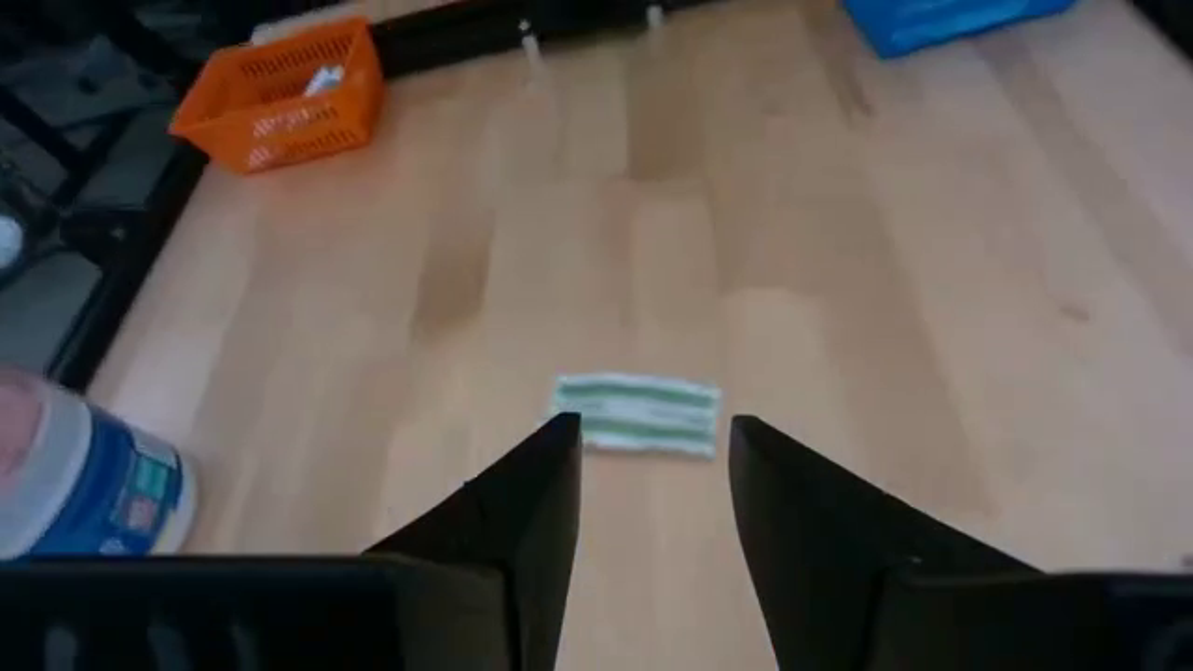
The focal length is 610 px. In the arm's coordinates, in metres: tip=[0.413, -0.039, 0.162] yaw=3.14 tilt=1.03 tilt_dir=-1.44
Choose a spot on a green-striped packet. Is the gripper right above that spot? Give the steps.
Green-striped packet: at (647, 412)
Spot straight below the gripper: (723, 643)
Offset right in the picture: about -0.024 m
Offset up in the picture: about 0.105 m
Picture right, in the arm's axes = (cos(yaw), sin(yaw)) = (cos(3.14), sin(3.14)) = (-1.000, 0.002)
Picture up, in the arm's axes = (-sin(yaw), cos(yaw)) = (-0.002, -1.000)
Move = offset right * picture right + offset up * picture up = -0.024 * (-1.000, 0.002) + 0.105 * (-0.002, -1.000) = (0.024, -0.105) m
New position = tip + move = (0.413, -0.039) + (0.024, -0.105) = (0.437, -0.144) m
Distance to move = sqrt(0.024^2 + (-0.105)^2) = 0.108 m
Lined up (within 0.02 m)? 0.108 >= 0.02, so no
